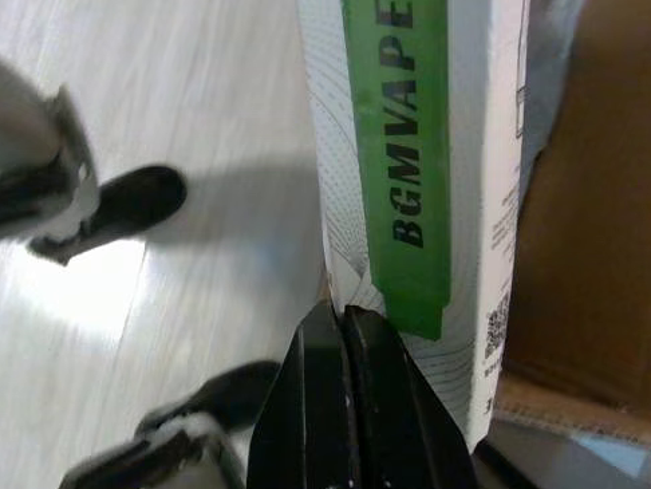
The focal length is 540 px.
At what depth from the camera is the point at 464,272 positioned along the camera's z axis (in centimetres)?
8.7

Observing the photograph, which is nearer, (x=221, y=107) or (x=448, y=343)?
(x=448, y=343)

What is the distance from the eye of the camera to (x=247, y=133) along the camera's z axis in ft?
2.076

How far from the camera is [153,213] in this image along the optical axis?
1.908ft

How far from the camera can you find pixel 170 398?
0.616 m

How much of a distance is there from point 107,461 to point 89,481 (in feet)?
0.046

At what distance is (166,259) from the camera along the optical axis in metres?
0.617

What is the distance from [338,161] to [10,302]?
63.4 cm

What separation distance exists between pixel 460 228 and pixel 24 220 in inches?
12.65

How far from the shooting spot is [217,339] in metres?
0.619

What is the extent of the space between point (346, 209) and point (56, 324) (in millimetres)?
610

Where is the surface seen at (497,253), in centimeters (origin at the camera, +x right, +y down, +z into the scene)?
(2.7, 0.2, 8.8)

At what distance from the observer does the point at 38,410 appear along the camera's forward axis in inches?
23.95

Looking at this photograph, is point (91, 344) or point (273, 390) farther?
point (91, 344)

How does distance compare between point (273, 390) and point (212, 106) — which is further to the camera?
point (212, 106)

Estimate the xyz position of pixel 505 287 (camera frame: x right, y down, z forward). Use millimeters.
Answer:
(31, 7, 96)

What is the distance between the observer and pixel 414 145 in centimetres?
8.1
